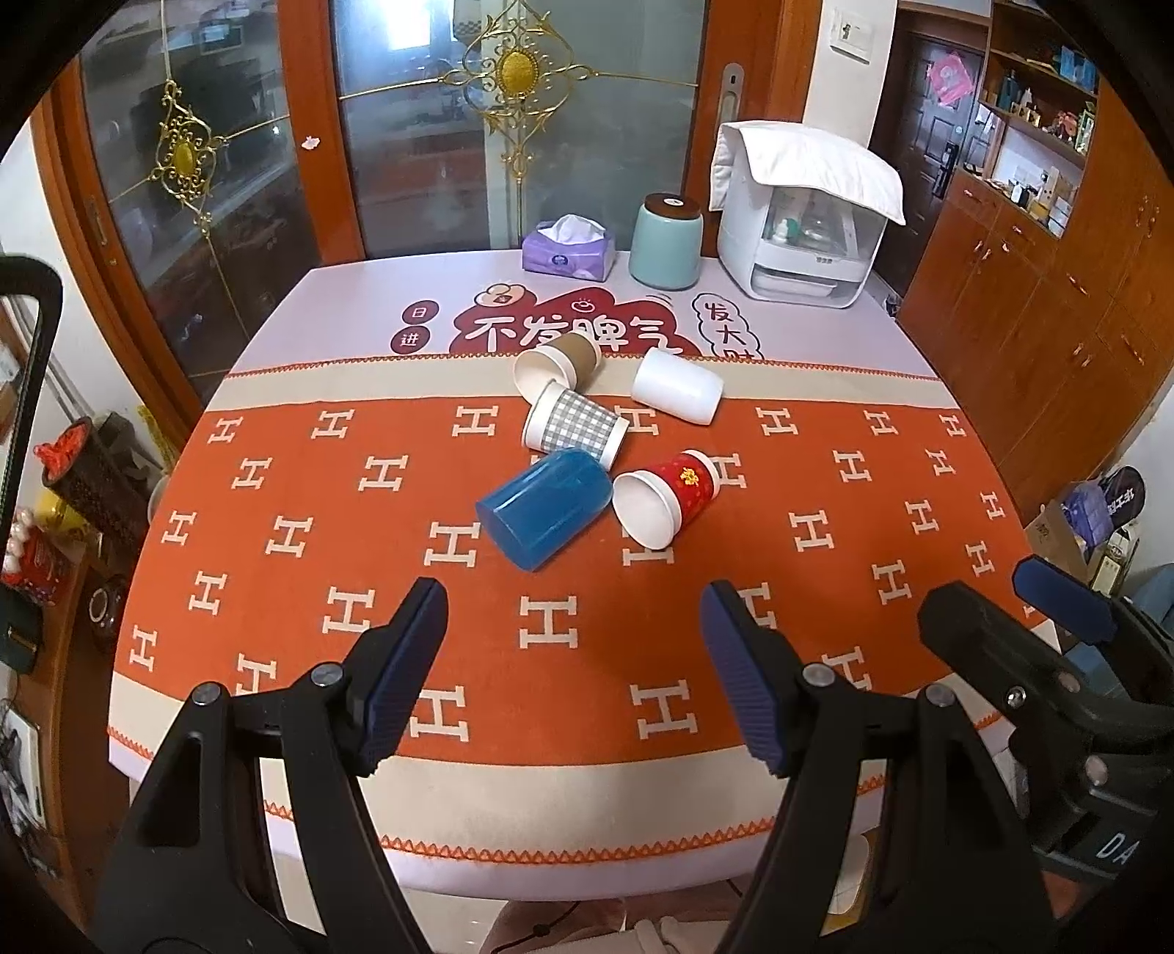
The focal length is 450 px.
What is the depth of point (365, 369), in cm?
55.3
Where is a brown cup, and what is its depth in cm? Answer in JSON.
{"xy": [557, 362], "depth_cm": 46.5}
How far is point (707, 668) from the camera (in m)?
0.344
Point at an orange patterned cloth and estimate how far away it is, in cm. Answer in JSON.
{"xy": [294, 588], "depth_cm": 36.3}
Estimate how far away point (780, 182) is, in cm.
50.3
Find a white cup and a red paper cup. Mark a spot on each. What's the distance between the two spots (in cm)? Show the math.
White cup: at (676, 384), depth ~ 48.3 cm
Red paper cup: at (667, 495), depth ~ 37.0 cm
Difference across the image ~ 11.8 cm
Depth difference = 48.3 - 37.0 = 11.3 cm
Straight-line distance = sqrt(difference across the image**2 + depth difference**2) = sqrt(11.8**2 + 11.3**2) = 16.3 cm
